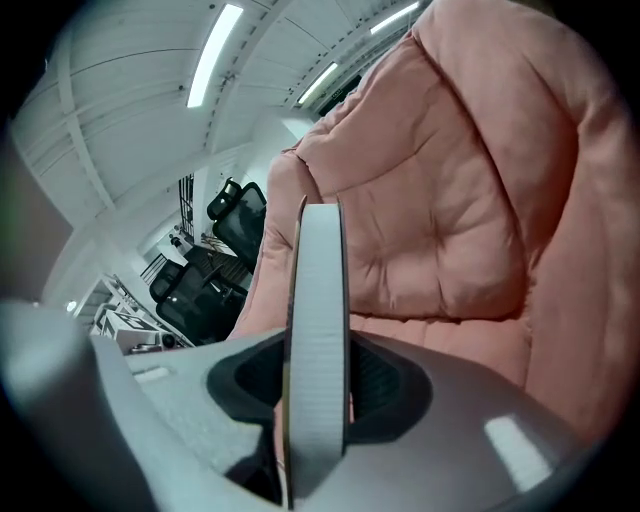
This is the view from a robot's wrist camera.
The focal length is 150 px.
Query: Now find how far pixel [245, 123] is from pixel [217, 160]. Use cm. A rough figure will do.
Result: 104 centimeters
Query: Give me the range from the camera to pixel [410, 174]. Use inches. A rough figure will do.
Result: 9 inches
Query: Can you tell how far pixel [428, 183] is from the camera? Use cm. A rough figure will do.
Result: 20 centimeters
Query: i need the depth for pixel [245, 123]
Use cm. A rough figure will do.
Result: 247 centimeters
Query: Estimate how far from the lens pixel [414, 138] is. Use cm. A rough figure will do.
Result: 18 centimeters
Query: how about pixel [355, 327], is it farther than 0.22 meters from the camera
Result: yes
